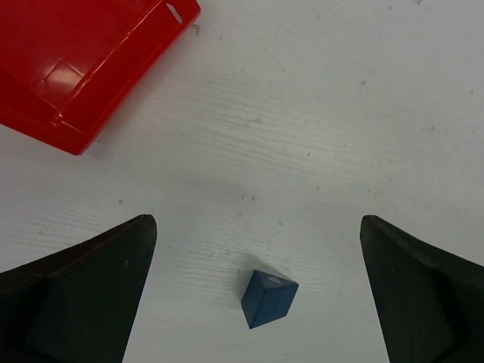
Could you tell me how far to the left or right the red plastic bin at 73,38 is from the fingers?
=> 11.9 cm left
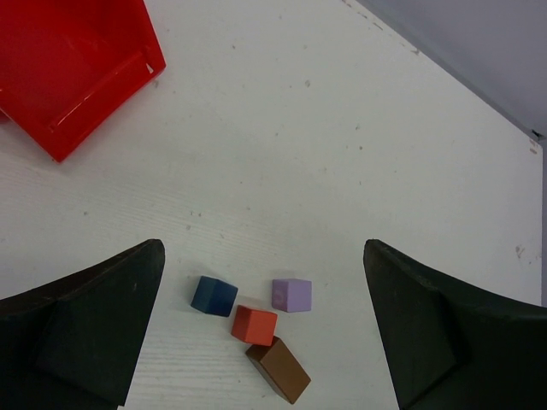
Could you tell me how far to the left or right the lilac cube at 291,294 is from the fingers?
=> 2.1 cm right
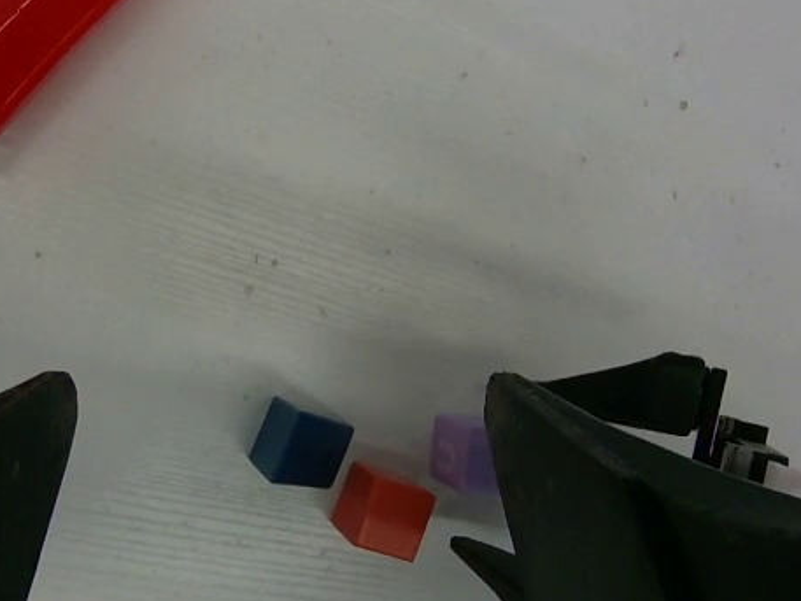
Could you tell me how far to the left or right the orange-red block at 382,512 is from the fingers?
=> 3.8 cm right
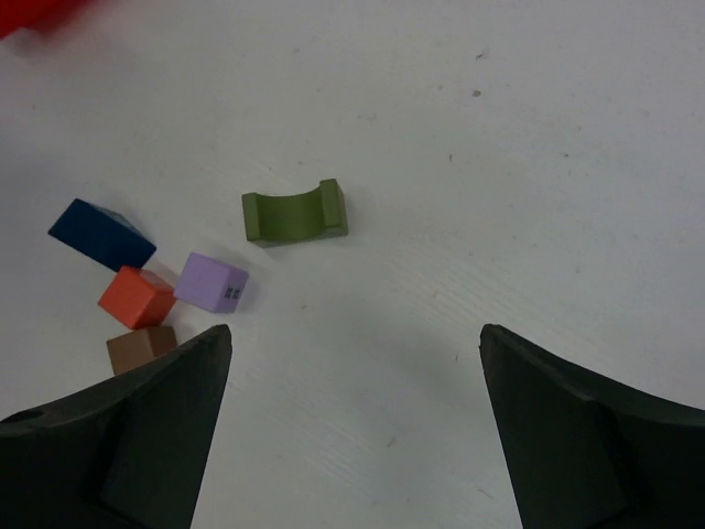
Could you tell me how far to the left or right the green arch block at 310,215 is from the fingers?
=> 3.1 cm left
